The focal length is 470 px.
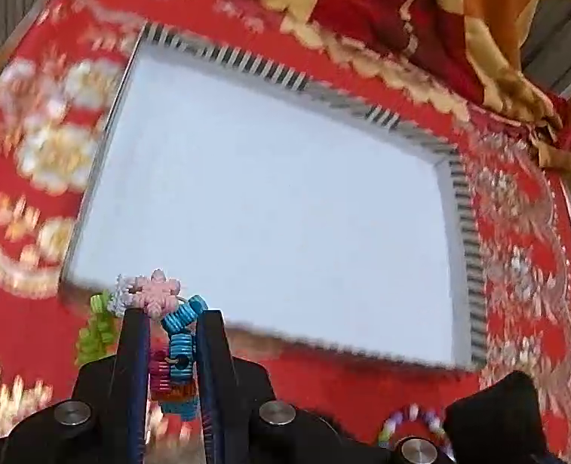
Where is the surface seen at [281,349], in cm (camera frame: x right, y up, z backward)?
(-0.1, -7.9, -31.0)

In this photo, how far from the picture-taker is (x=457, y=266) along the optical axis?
41.7 centimetres

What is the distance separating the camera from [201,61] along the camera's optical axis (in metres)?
0.376

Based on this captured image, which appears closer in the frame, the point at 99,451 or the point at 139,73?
the point at 99,451

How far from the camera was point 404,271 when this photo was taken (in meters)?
0.396

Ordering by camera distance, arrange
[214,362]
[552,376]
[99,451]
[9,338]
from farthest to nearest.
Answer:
[552,376] > [9,338] > [214,362] > [99,451]

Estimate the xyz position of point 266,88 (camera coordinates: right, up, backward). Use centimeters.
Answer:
(-1.4, 12.7, -40.3)

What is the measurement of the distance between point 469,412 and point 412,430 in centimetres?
12.3

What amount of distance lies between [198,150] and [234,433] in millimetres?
296

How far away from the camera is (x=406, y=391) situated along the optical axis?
1.147 ft

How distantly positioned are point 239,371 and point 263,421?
1.9 centimetres

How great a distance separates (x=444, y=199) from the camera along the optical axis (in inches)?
18.08

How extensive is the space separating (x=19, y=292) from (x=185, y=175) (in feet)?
0.483

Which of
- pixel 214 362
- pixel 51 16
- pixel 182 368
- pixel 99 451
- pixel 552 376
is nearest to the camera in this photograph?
pixel 99 451

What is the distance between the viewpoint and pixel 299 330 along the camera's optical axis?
0.324 m

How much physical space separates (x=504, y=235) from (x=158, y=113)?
0.405 m

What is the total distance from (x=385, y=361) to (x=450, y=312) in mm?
119

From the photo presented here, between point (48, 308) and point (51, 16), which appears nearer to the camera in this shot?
point (48, 308)

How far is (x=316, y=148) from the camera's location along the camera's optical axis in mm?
409

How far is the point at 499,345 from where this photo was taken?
1.400ft

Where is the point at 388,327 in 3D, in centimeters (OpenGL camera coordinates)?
(8.5, -7.5, -36.3)

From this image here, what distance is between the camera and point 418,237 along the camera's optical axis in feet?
1.386

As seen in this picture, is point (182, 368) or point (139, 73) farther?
point (139, 73)
